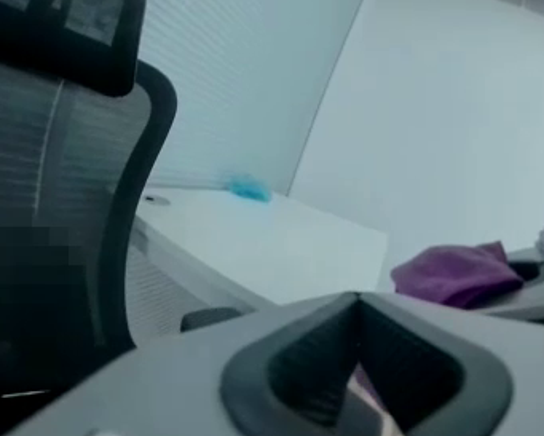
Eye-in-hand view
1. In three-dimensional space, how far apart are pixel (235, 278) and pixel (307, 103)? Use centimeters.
about 104.4 cm
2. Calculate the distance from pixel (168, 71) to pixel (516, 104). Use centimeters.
about 172.8 cm
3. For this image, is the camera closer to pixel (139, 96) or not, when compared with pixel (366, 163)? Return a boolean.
true
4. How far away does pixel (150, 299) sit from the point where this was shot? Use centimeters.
about 83.3 cm
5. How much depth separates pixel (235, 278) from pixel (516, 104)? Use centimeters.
about 45.9 cm
